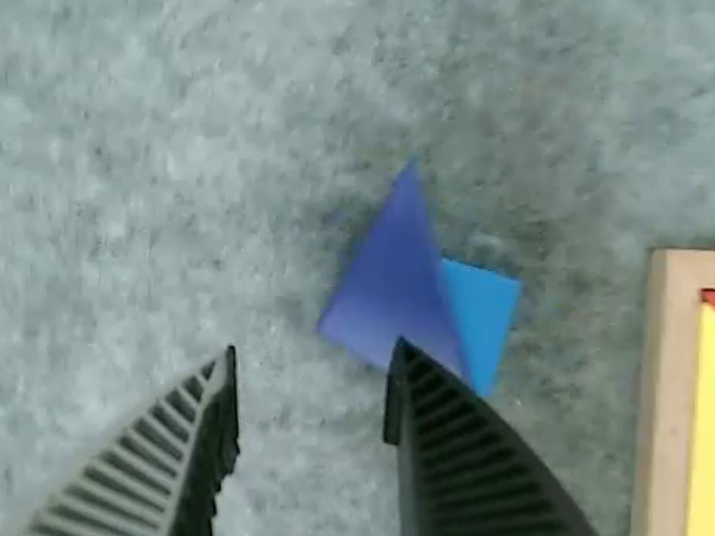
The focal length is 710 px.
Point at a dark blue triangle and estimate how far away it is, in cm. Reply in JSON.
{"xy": [394, 281], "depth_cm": 17.4}
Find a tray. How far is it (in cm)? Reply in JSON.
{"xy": [665, 413], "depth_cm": 18.4}
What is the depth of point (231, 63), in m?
0.183
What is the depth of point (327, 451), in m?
0.186
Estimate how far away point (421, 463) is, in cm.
9.8
